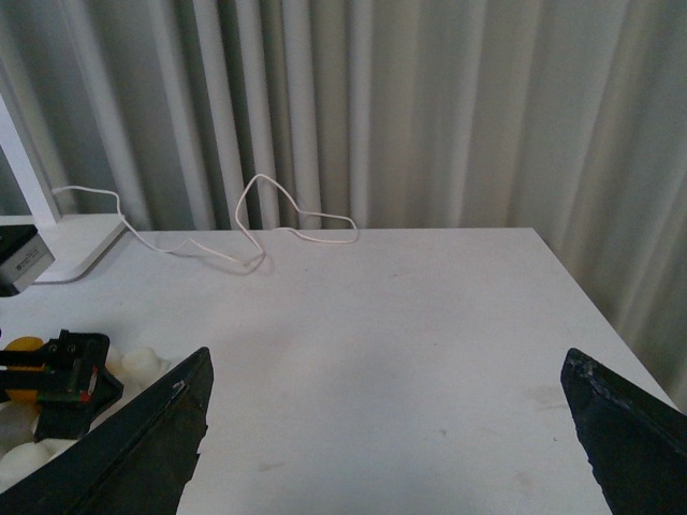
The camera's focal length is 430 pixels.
Find which of the surface at x=411, y=364 and the surface at x=556, y=205 lies farther from the camera.
The surface at x=556, y=205.
how far is the surface at x=128, y=157 from the surface at x=556, y=205 in real life
59.6cm.
how far between the surface at x=659, y=327 and the surface at x=495, y=485
57.5cm.
What's the distance to the surface at x=345, y=237 from the camera position?
57.6cm.
Which is nearer to the camera, would you say: the surface at x=225, y=283 or the surface at x=495, y=485?
The surface at x=495, y=485.
